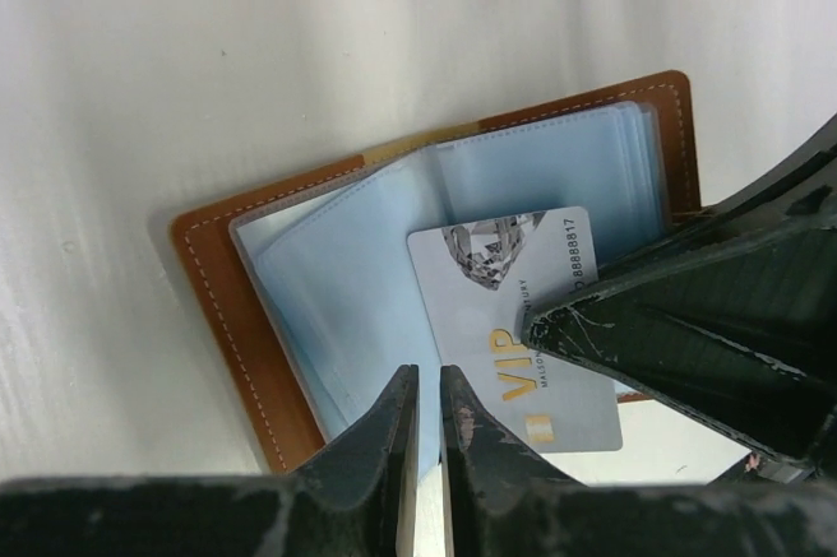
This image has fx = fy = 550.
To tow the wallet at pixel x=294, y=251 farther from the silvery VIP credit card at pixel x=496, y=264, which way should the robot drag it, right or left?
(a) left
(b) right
(a)
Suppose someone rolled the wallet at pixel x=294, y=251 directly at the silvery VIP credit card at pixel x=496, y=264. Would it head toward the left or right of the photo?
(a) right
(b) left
(a)
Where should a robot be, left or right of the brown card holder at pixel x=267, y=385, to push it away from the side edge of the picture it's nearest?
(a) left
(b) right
(a)
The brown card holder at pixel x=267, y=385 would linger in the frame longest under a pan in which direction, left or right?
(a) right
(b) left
(b)
